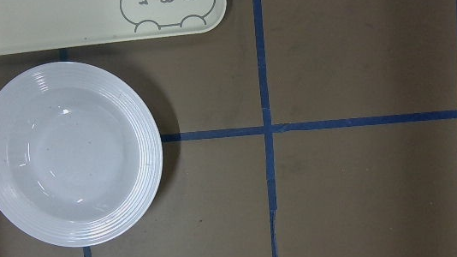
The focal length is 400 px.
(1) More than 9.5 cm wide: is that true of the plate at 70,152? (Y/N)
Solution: Y
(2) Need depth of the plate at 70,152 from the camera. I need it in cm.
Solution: 50.1 cm or so.
